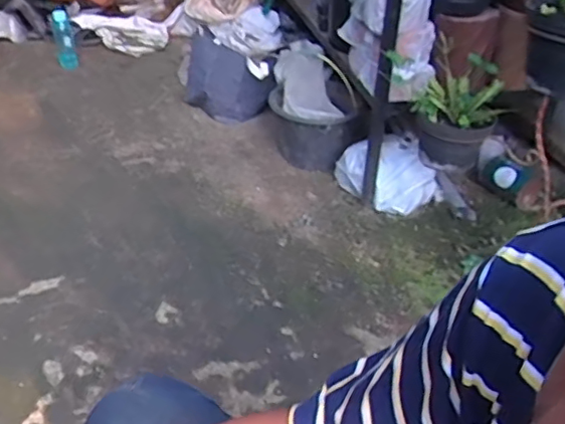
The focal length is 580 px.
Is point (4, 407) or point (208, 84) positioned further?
point (208, 84)

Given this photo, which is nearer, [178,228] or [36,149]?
[178,228]

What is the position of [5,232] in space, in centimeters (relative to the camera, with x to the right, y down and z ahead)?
(-68.7, 5.1, 143.8)

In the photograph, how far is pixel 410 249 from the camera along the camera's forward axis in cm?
148.6

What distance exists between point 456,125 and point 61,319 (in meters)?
0.94

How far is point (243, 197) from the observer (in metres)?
1.67

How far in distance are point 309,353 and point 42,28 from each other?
2.16 meters

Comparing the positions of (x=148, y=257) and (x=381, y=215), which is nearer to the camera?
(x=148, y=257)

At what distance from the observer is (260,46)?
2.33 meters

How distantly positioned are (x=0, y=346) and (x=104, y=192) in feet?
2.09

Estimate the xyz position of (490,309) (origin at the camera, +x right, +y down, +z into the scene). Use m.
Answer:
(0.106, 0.050, 0.296)

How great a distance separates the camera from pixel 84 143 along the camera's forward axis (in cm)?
194.8

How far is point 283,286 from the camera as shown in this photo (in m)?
1.34

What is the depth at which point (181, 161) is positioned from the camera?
5.905ft

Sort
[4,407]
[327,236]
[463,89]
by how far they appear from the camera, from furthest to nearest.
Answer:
[327,236] → [463,89] → [4,407]

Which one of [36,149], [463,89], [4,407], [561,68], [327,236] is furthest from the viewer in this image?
[36,149]

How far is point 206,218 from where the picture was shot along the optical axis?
156.8cm

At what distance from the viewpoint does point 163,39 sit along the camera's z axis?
2611 millimetres

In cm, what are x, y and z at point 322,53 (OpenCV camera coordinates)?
(11.3, -45.2, 165.5)

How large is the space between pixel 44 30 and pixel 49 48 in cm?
22.6

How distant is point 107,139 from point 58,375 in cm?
100.8

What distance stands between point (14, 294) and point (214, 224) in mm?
511

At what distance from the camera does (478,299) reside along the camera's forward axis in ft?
0.99
